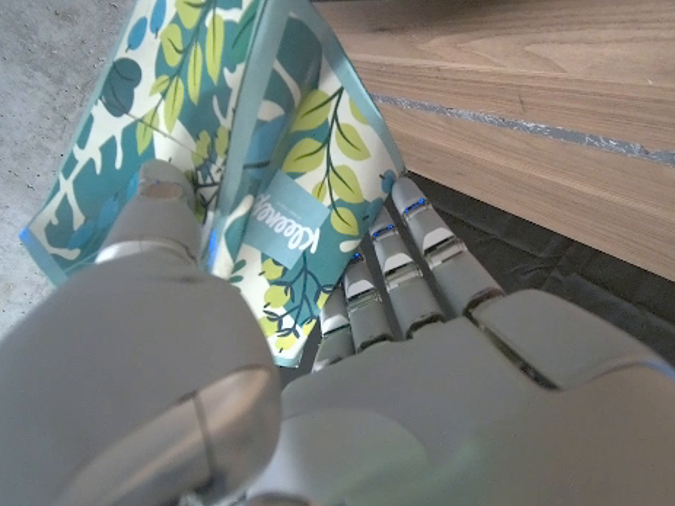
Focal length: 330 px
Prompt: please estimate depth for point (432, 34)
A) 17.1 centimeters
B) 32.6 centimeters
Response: B

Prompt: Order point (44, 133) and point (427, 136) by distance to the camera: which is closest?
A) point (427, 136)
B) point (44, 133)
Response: A

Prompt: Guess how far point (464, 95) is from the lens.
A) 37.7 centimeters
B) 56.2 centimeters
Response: A

